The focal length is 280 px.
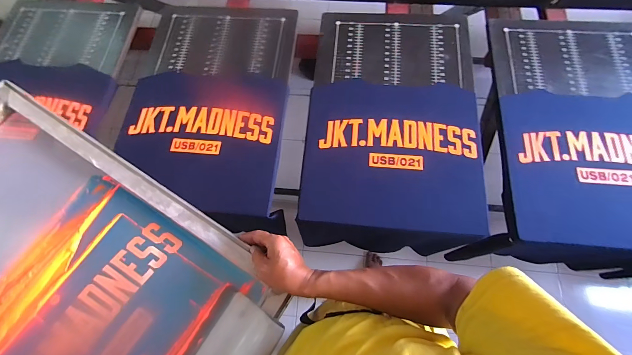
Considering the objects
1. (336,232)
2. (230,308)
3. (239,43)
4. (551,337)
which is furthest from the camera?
(336,232)

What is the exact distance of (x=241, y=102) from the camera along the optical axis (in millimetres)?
726

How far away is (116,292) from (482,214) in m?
0.703

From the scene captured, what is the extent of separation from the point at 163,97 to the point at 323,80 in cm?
41.1

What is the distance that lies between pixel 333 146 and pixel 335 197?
12.0 cm

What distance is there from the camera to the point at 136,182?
0.489 m

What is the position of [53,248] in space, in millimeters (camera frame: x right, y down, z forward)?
(-440, 119, 470)

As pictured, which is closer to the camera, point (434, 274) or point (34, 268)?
point (434, 274)

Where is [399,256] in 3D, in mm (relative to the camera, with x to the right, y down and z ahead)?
(387, 366, 1299)

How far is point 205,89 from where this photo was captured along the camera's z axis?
2.410ft

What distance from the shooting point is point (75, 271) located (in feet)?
1.531

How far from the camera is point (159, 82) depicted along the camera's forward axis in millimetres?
730

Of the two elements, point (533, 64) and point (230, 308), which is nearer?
point (230, 308)

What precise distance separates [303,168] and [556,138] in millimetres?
572

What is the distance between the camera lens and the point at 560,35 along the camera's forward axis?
71.7 centimetres

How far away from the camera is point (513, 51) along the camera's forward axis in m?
0.713

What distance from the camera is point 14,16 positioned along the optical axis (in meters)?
0.816

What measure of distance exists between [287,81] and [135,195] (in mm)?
436

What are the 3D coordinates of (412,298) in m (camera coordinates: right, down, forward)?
(0.134, 0.169, 0.391)

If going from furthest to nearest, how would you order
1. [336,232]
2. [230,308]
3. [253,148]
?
[336,232] → [253,148] → [230,308]

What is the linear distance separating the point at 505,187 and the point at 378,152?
28.8cm

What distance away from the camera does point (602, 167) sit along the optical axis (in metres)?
0.622

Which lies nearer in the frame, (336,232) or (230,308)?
(230,308)
